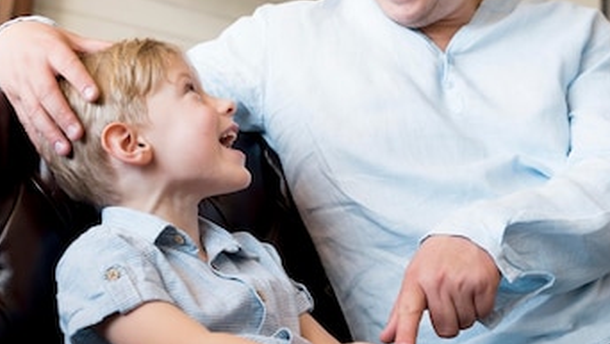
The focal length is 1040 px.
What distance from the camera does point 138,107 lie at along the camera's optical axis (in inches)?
51.2

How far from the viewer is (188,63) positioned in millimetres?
1386

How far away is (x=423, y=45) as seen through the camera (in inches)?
60.2

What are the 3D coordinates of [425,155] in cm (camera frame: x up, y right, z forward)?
(2, 17, 144)

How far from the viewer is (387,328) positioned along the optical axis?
1.06m

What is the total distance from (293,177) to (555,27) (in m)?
0.46

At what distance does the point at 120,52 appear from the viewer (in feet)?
4.38

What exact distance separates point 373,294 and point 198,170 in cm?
31

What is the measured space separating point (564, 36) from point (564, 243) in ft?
1.31

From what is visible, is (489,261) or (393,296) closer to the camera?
(489,261)

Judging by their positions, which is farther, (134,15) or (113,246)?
(134,15)

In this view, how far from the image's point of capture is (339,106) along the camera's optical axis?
1477 mm

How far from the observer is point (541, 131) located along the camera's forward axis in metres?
1.46

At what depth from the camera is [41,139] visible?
1314 mm

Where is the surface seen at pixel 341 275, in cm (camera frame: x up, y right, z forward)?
(-15, 5, 146)

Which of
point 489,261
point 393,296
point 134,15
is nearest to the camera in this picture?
point 489,261

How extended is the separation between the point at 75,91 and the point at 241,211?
1.15 feet

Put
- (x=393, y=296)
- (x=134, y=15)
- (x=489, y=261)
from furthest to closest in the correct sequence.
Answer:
(x=134, y=15) → (x=393, y=296) → (x=489, y=261)

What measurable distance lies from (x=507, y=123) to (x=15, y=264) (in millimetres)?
689

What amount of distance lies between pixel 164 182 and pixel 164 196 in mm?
19

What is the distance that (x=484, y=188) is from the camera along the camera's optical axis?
1.42 m

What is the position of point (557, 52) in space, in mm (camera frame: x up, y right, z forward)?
(176, 371, 1509)
